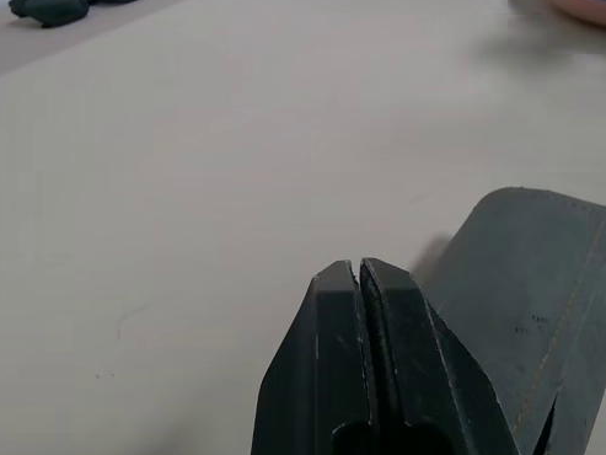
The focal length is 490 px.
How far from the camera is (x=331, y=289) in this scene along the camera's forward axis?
3.11 inches

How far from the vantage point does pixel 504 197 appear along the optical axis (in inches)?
6.85

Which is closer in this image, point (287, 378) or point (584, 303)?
point (287, 378)

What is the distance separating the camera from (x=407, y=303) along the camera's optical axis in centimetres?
7.4

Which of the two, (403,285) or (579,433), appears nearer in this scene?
(403,285)

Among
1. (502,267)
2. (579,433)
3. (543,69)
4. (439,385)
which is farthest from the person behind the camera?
(543,69)

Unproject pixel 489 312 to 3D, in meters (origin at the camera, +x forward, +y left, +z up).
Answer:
(0.132, -0.051, -0.023)

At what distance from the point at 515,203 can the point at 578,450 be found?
0.284 feet

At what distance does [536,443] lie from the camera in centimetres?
10.2

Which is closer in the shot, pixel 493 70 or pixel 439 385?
pixel 439 385

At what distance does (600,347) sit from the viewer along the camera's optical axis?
0.130m

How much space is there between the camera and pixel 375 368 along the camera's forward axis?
6.6 cm

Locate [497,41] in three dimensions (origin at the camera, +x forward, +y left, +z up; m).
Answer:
(0.368, -0.147, 0.141)

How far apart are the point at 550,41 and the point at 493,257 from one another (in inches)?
11.20

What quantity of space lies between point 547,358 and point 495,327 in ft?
0.047

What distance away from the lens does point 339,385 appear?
0.062m

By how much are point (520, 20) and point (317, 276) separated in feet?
1.317

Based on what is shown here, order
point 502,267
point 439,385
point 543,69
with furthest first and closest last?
point 543,69 > point 502,267 > point 439,385

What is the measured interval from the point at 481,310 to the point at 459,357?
7.1cm

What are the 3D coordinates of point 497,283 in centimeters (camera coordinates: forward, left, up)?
(14.2, -5.7, -1.6)

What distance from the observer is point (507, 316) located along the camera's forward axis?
0.131m

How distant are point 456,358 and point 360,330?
14mm

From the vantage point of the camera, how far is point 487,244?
15.5cm
